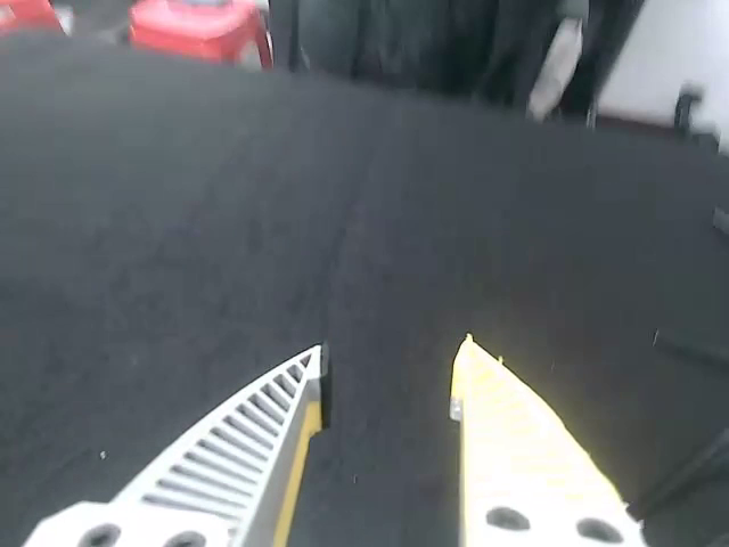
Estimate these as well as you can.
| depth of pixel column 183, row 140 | 16 inches |
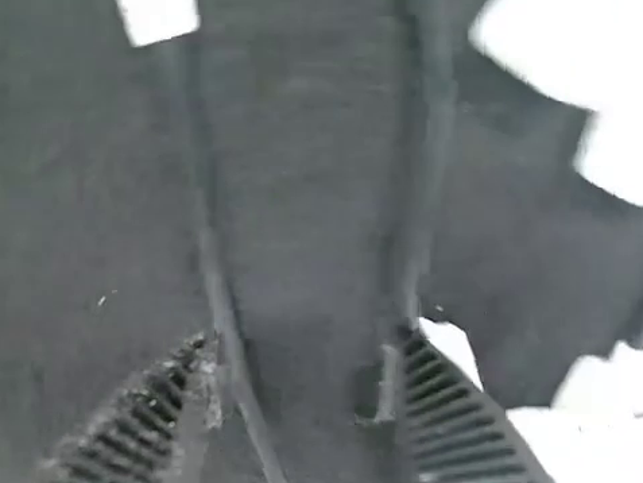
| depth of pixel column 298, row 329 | 7 inches |
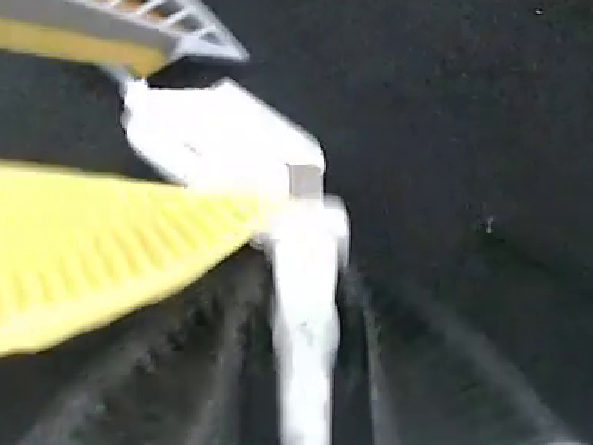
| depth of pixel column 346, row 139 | 8 inches |
